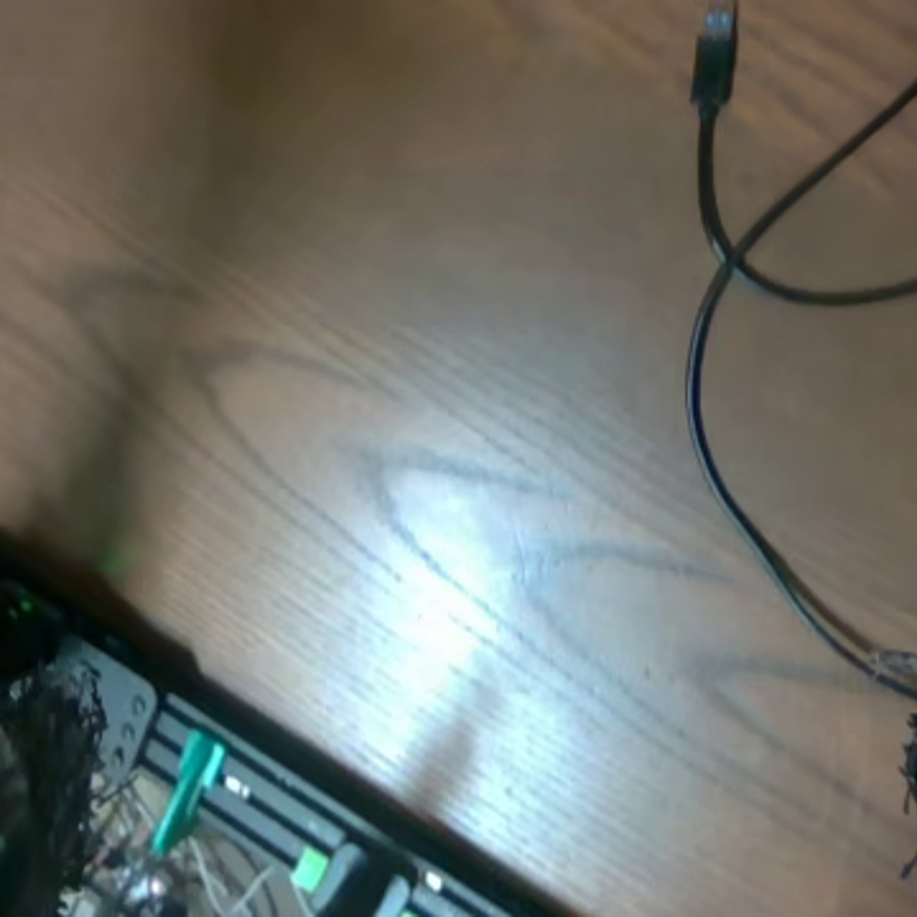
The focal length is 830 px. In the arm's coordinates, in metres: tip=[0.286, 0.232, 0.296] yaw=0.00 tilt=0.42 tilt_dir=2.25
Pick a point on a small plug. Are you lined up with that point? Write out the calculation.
Small plug: pixel (724, 42)
Spot straight below the gripper: (659, 464)
Offset right in the picture ≈ 0.022 m
Offset up in the picture ≈ 0.184 m
Picture right, in the arm's axes = (cos(yaw), sin(yaw)) = (cos(0.00), sin(0.00)) = (1.000, 0.000)
Picture up, in the arm's axes = (-sin(yaw), cos(yaw)) = (0.000, 1.000)
Move = offset right × picture right + offset up × picture up = 0.022 × (1.000, 0.000) + 0.184 × (0.000, 1.000) = (0.022, 0.184) m
Goal = tip + move = (0.286, 0.232) + (0.022, 0.184) = (0.308, 0.416) m
Length of the move = √(0.022² + 0.184²) = 0.185 m
Lined up (within 0.02 m)? 0.185 ≥ 0.02, so no
